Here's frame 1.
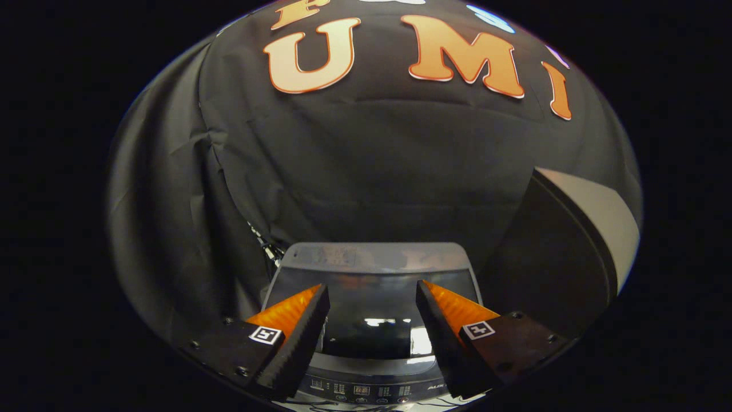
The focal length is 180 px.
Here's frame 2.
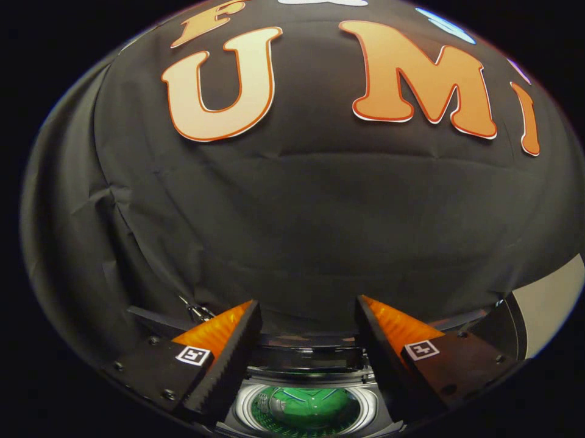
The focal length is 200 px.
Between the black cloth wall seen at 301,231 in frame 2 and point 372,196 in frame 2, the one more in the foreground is point 372,196 in frame 2.
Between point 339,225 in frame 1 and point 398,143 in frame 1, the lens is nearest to point 398,143 in frame 1.
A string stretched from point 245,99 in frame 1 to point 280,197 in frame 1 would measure 46.7cm.
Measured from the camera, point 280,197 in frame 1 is 64.9cm away.
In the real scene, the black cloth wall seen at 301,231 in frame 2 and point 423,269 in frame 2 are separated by 36.6cm, point to point.
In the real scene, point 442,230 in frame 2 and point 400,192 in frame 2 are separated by 17.4cm, point to point.
